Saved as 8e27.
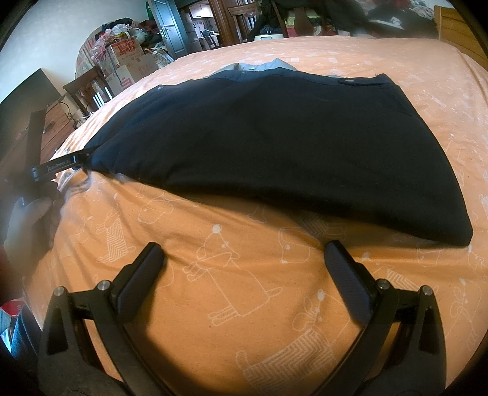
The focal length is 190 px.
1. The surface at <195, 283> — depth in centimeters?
It's about 9.1 cm away.
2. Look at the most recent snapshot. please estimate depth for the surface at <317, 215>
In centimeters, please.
10.8 cm, roughly.
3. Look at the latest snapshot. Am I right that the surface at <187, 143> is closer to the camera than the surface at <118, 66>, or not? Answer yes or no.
Yes.
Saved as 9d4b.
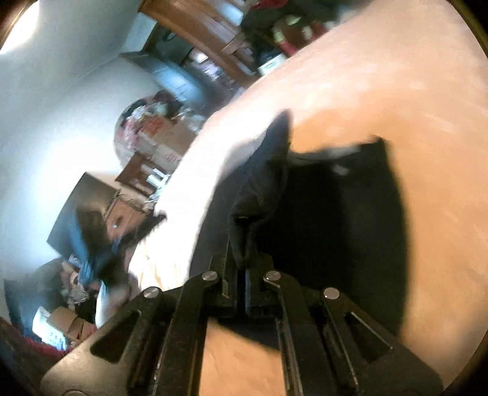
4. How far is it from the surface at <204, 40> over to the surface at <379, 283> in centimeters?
231.2 cm or so.
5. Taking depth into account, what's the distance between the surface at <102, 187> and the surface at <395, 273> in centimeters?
Approximately 210.2 cm.
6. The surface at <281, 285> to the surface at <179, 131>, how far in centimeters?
I'd say 222.5 cm.
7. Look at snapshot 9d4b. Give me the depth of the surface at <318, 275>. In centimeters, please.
Looks like 18.5 cm.
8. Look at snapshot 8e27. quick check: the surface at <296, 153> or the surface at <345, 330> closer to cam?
The surface at <345, 330> is nearer.
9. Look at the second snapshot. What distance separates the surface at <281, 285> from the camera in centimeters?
Roughly 7.9 cm.
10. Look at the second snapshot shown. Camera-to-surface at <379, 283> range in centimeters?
I'd estimate 13.2 cm.
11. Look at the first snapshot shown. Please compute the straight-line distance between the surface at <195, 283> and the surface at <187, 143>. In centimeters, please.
Close to 11.0 cm.
